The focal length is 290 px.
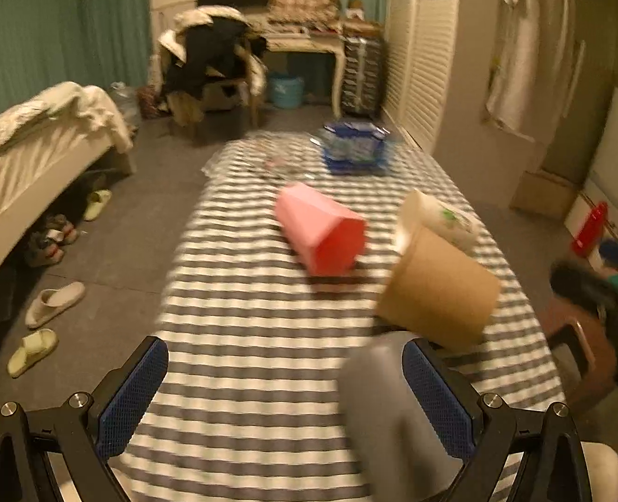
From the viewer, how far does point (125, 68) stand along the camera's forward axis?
85.54 inches

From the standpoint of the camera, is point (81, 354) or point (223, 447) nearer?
point (223, 447)

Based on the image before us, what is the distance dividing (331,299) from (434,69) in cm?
150.3

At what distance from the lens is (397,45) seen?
1.69 m

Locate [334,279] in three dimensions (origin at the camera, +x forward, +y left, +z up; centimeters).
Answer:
(27.5, -2.4, -2.7)

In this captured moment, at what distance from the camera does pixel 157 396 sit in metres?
0.17

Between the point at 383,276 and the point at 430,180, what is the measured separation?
0.802 ft

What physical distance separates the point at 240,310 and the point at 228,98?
2.30m

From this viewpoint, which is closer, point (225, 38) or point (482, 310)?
point (482, 310)

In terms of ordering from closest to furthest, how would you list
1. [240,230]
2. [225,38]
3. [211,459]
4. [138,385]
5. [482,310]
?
[138,385] → [211,459] → [482,310] → [240,230] → [225,38]

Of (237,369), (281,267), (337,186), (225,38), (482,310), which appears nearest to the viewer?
(482,310)

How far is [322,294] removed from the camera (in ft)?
0.86

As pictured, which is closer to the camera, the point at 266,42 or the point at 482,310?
the point at 482,310

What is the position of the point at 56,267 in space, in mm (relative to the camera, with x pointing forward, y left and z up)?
(866, 1064, -63)

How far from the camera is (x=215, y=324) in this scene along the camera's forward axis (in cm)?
22.8

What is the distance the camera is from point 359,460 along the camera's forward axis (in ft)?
0.51

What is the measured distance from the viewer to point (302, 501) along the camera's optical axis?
0.436 feet

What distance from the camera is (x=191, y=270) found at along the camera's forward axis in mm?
269

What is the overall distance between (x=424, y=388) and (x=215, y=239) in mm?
264

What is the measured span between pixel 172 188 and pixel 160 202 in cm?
12.3

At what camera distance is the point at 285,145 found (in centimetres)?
48.3

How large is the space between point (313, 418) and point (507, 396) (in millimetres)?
175

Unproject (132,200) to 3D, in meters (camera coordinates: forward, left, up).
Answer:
(1.226, 0.874, 0.260)
